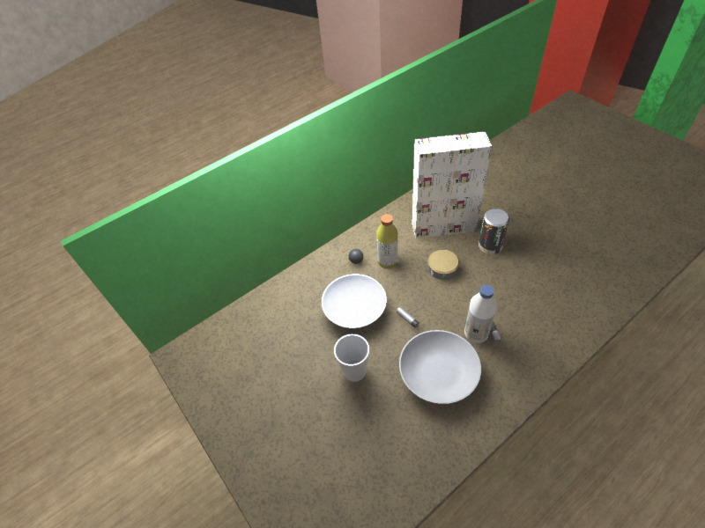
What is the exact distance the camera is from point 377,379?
114.4cm

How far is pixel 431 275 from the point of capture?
1.321 meters

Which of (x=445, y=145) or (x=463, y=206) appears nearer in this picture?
(x=445, y=145)

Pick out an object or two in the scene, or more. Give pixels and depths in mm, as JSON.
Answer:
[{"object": "bowl", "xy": [353, 301], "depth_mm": 1285}, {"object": "bottle", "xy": [387, 243], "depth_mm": 1267}, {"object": "box", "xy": [448, 183], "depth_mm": 1258}, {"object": "can", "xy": [443, 264], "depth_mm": 1303}]

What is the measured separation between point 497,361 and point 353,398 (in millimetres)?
353

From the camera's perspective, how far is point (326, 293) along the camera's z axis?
1.271 meters

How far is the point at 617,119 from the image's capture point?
1700mm

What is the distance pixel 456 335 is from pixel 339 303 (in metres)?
0.316

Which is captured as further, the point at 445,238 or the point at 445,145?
the point at 445,238

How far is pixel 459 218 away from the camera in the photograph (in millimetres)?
1365

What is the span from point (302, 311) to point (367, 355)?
0.282m

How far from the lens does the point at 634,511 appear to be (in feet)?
5.025

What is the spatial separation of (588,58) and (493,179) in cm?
130.4

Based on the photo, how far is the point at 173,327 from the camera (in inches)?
57.04

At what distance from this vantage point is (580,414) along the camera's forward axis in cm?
173.8

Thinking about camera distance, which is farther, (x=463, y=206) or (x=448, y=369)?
(x=463, y=206)

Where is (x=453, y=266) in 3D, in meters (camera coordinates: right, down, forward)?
(0.271, 0.006, 1.297)

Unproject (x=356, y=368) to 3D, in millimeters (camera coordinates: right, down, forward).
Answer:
(9, 232, 1073)
